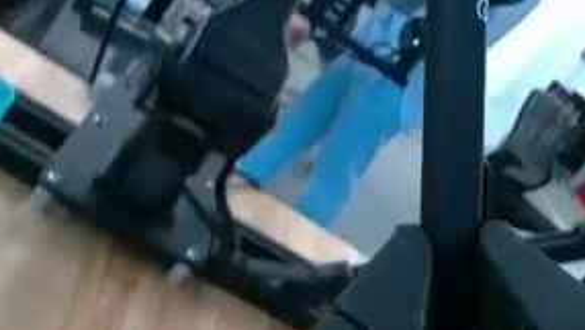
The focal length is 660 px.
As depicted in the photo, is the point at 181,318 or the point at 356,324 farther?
the point at 181,318

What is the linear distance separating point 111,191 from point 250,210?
0.171m

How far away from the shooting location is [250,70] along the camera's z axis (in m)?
0.458

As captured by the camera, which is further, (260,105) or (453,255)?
(260,105)

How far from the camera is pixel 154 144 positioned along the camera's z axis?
489 millimetres

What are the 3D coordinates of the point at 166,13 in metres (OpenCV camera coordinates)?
(-0.512, -0.632, 2.850)

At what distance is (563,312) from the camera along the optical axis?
71mm

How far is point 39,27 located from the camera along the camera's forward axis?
2.335m

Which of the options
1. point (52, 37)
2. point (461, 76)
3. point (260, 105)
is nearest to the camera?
point (461, 76)

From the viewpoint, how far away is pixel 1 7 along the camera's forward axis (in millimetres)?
2105

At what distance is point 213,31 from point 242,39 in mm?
19

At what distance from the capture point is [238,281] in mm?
519

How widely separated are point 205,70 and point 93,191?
0.118 m

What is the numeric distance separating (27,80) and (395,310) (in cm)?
57.5

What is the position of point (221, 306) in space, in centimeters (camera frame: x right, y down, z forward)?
(-5.0, 10.4, 50.6)

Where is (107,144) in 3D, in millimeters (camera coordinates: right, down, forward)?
(-138, -16, 530)

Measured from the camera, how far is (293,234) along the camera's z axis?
654mm

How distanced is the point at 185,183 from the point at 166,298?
0.276 ft

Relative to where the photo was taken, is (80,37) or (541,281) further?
(80,37)

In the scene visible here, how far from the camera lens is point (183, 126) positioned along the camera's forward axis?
1.582 ft

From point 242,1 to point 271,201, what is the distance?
0.272 metres

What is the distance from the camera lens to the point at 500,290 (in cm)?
8.3

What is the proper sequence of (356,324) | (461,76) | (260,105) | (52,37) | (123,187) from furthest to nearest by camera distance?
(52,37) → (123,187) → (260,105) → (461,76) → (356,324)
